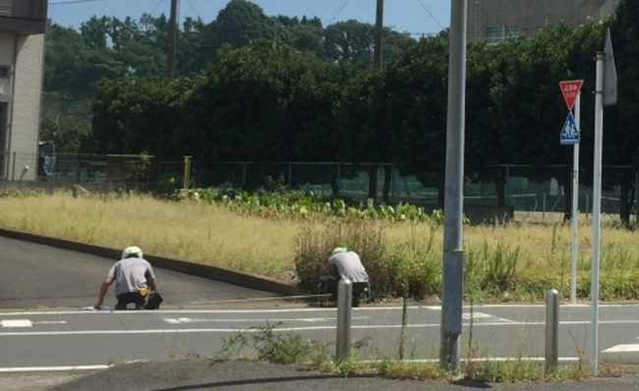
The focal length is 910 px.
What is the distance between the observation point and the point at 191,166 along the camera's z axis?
4391cm

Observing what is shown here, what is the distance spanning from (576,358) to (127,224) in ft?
50.0

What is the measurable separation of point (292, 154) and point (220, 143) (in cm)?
416

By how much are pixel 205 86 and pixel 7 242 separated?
2281 cm

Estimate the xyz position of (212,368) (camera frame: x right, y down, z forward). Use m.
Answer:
(-0.96, 1.56, 8.18)

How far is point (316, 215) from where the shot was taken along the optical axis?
89.9ft

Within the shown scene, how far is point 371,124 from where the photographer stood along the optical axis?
37.1 metres

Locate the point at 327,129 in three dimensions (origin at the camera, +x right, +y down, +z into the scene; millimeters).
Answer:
(365, -2902, 39781)

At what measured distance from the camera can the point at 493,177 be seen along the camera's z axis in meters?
33.9

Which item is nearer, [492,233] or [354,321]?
[354,321]

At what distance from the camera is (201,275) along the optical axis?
58.3 ft

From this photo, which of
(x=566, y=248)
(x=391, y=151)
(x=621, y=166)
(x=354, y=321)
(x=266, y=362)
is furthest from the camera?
(x=391, y=151)

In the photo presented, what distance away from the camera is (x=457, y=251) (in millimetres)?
7883

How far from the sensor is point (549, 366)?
8086 mm

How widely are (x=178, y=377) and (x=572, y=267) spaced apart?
8.09 meters

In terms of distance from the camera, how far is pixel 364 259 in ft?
51.3

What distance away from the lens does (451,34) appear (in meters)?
7.99

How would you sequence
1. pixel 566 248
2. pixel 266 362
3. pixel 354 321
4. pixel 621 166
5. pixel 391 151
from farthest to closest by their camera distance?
pixel 391 151, pixel 621 166, pixel 566 248, pixel 354 321, pixel 266 362

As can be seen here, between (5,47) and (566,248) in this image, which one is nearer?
(566,248)

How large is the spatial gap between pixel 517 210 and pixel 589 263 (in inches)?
635

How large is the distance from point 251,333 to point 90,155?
35.8 m

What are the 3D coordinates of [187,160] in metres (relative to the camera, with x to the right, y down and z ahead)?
(-5.31, -1.40, 36.50)

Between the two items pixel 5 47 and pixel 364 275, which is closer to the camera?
pixel 364 275
